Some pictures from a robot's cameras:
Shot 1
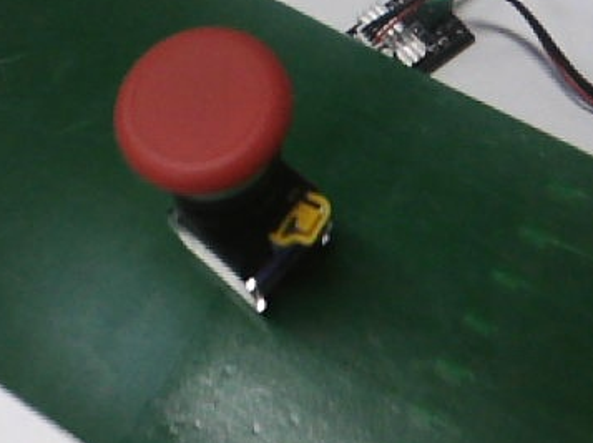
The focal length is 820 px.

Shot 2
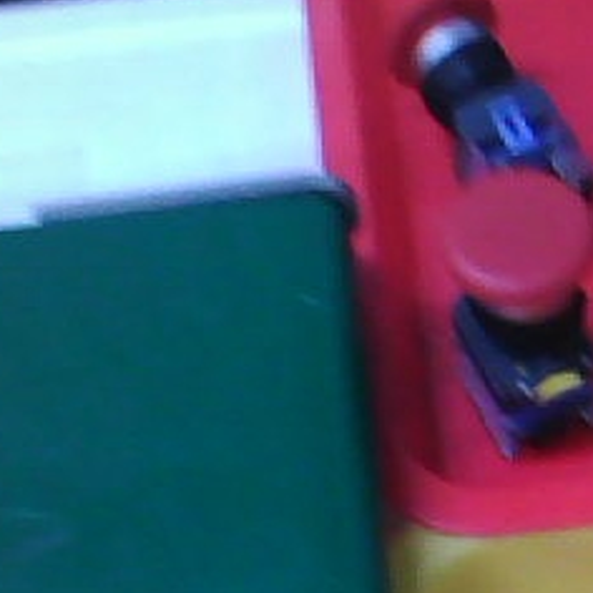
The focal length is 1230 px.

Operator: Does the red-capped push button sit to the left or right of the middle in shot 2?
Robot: right
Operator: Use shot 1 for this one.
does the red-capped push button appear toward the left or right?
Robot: left
